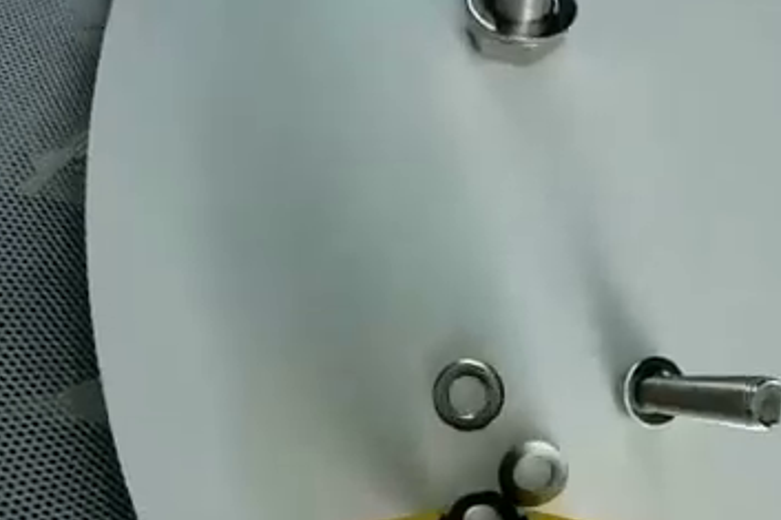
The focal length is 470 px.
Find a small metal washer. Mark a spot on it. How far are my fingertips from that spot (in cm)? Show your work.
Where the fingertips would meet: pixel (498, 502), depth ≈ 12.8 cm
Small metal washer: pixel (459, 370), depth ≈ 13.1 cm
Ahead = object depth − fingertip depth = 13.1 − 12.8 = 0.3 cm
Right of the fingertips ≈ -1.1 cm
Down from the fingertips ≈ -3.9 cm
Total distance = √(ahead² + right² + down²) = √(0.3² + (-1.1)² + (-3.9)²) = 4.1 cm
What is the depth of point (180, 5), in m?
0.151
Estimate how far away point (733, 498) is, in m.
0.127
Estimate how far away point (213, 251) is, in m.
0.135
